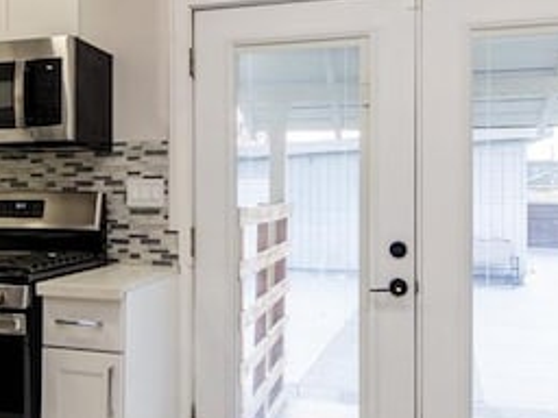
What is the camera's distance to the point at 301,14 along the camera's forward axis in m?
2.74

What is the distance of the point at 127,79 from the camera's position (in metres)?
2.84

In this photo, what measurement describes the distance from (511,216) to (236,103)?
110 centimetres

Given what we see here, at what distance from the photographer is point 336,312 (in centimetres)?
279

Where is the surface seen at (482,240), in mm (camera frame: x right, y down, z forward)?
(720, 110, 2677)

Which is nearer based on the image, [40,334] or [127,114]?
[40,334]

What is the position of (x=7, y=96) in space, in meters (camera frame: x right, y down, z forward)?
(-1.04, -0.43, 2.53)

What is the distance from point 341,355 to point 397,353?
0.70ft

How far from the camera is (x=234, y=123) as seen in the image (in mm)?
2803

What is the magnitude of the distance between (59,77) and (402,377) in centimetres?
170

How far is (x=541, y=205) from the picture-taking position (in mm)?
2628

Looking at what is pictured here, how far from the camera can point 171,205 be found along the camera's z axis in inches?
111

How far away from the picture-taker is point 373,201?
107 inches

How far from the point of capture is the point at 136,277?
2.49 metres

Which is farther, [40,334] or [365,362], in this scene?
[365,362]

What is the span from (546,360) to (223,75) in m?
1.58

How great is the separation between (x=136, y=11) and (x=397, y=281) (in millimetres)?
1508

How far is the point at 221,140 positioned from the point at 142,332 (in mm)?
844

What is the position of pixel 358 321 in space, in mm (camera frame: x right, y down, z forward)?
(289, 428, 2766)

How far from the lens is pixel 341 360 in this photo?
9.18 ft

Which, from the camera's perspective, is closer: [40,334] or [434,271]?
[40,334]
